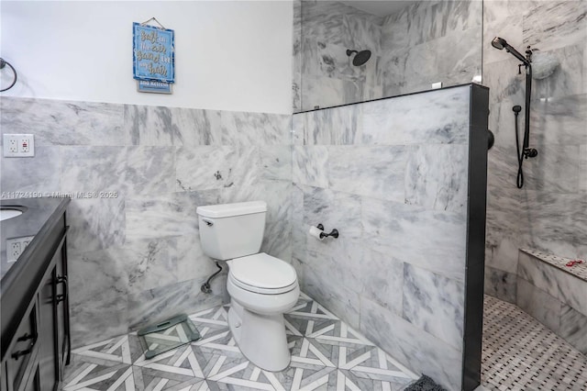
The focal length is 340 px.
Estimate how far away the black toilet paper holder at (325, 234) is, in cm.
221.3
